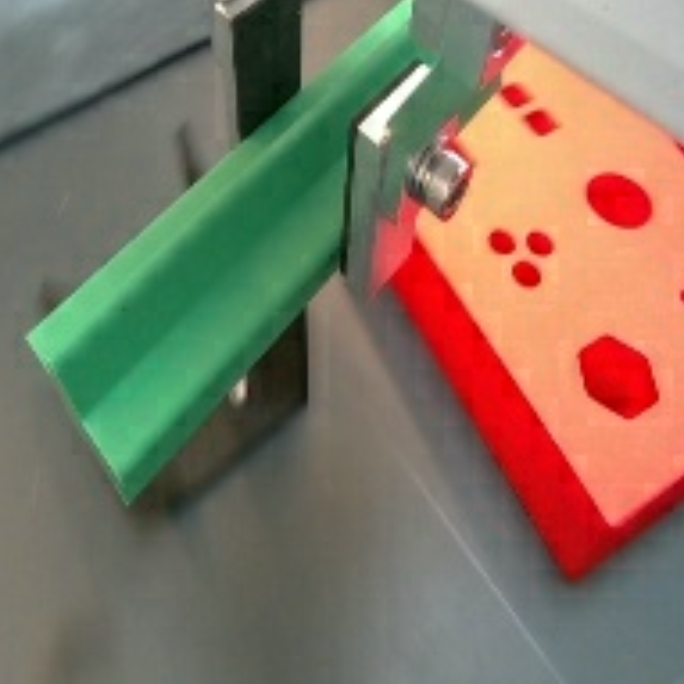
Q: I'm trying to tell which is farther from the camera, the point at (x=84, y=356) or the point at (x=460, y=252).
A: the point at (x=460, y=252)
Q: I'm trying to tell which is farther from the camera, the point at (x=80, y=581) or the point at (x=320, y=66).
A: the point at (x=320, y=66)
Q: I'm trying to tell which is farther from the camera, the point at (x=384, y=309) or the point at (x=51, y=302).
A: the point at (x=384, y=309)
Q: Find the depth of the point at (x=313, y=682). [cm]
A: 25.2 cm
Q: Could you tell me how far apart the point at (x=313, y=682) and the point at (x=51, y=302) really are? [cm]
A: 20.4 cm
